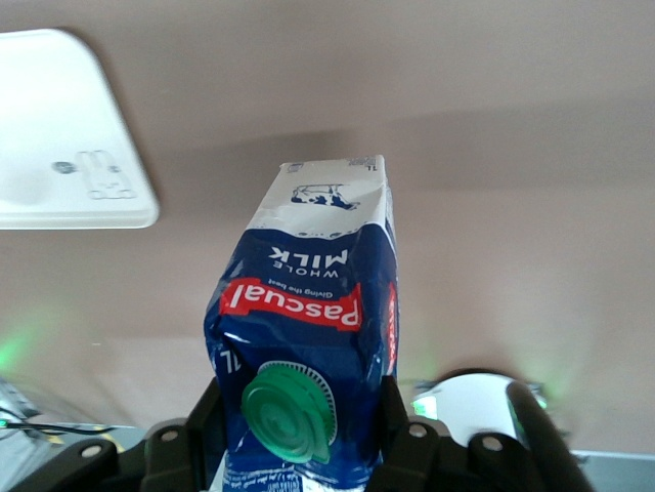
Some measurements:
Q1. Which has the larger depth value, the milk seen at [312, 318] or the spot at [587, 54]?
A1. the spot at [587, 54]

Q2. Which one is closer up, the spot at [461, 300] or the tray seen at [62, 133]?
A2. the tray seen at [62, 133]

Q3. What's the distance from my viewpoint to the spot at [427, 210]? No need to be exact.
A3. around 17 inches

